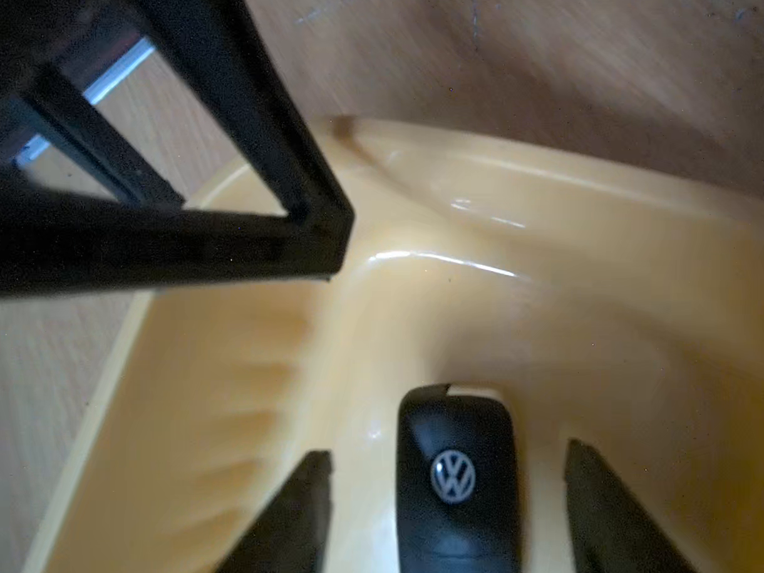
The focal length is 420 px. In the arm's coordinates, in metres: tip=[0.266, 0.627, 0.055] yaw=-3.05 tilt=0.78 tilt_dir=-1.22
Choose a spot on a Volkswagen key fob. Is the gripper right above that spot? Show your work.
Volkswagen key fob: pixel (458, 468)
Spot straight below the gripper: (457, 454)
Error right in the image ≈ 0.000 m
Error up in the image ≈ -0.003 m
Image right, in the arm's axes = (cos(yaw), sin(yaw)) = (cos(-3.05), sin(-3.05)) = (-0.996, -0.091)
Image up, in the arm's axes = (-sin(yaw), cos(yaw)) = (0.091, -0.996)
Move = error right × image right + error up × image up = 0.000 × (-0.996, -0.091) + (-0.003) × (0.091, -0.996) = (0.000, 0.003) m
Target = tip + move = (0.266, 0.627) + (0.000, 0.003) = (0.266, 0.630) m
Length of the move = √(0.000² + 0.003²) = 0.003 m
Lined up (within 0.02 m)? 0.003 < 0.02, so yes
